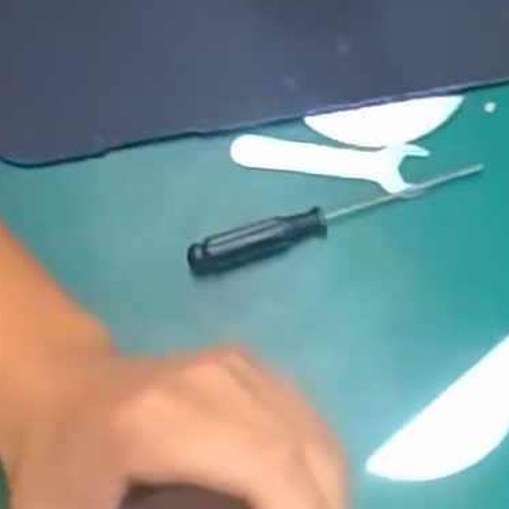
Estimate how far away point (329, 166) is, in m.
0.452
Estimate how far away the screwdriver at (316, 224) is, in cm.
43.6
